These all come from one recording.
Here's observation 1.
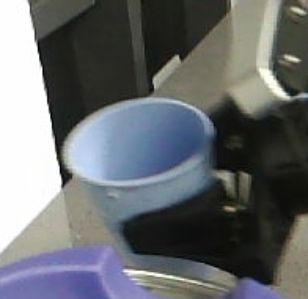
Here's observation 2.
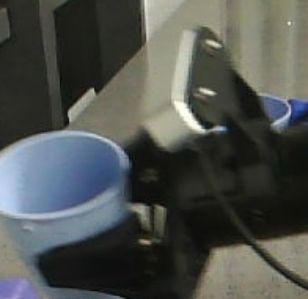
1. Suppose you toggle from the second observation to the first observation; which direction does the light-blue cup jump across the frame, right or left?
Right.
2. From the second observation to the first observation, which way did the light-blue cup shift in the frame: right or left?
Right.
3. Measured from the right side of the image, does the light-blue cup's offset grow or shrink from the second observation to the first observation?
Shrink.
